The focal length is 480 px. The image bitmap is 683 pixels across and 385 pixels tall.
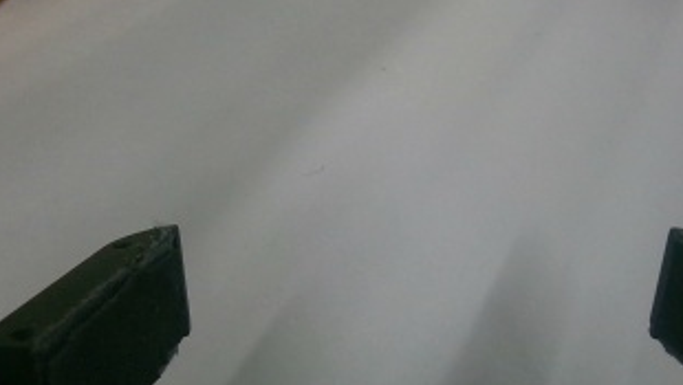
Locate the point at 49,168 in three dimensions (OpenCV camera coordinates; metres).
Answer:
(-0.088, -0.007, 0.151)

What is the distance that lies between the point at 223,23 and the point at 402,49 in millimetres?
70

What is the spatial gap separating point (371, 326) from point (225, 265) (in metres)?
0.044

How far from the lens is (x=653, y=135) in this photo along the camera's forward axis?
175 mm

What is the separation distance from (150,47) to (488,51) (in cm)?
13.0

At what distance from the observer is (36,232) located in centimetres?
13.9

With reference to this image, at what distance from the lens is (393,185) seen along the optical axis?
0.155 meters

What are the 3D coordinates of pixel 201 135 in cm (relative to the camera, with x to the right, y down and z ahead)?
(-4.5, -1.9, 16.1)

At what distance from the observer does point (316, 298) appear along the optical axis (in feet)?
0.435

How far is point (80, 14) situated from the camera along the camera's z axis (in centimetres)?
18.9

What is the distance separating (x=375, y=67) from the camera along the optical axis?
0.185 meters

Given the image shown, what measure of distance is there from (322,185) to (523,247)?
66mm

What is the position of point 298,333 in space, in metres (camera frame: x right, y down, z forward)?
(-0.011, 0.038, 0.127)

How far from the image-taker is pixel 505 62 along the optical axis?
0.628 ft

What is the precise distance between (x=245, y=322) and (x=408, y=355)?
0.044 meters

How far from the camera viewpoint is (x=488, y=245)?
0.145m

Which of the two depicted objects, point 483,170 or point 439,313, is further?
point 483,170

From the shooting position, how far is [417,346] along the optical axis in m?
0.127

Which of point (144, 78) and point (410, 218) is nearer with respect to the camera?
point (410, 218)

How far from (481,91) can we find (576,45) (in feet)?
0.188
